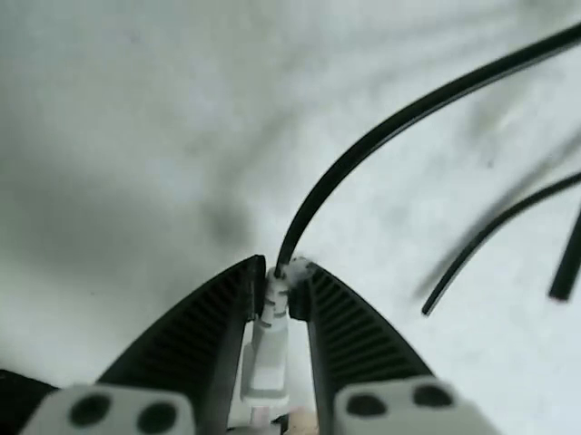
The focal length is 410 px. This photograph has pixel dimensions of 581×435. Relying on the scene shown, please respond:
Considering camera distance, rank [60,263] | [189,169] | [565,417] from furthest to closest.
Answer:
[565,417] → [60,263] → [189,169]

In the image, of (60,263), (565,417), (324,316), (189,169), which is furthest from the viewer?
(565,417)

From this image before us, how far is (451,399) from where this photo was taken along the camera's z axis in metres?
0.077

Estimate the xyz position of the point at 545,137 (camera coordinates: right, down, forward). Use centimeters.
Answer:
(7.2, -2.4, 12.0)

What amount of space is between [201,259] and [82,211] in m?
0.042

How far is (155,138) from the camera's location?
0.121 m

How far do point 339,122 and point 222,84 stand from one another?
0.034 metres

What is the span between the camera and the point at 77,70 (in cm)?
11.0

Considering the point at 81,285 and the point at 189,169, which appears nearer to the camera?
the point at 189,169

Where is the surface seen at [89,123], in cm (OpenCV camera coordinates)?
(-6.0, -2.7, 11.9)

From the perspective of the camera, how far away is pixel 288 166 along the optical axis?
12.7 centimetres

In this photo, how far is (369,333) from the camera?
9.9cm

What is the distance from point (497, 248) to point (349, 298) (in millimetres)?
67

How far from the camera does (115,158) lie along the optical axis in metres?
0.125

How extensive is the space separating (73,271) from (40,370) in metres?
0.072

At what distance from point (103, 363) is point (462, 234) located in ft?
0.535

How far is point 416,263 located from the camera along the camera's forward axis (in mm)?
150

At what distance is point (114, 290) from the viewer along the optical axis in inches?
6.27

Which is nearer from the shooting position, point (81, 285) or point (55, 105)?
point (55, 105)

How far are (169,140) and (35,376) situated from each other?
0.148 metres

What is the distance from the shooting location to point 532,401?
0.202 metres

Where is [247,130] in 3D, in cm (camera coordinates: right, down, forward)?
(-1.5, -2.6, 12.0)

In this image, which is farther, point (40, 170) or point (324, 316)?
point (40, 170)
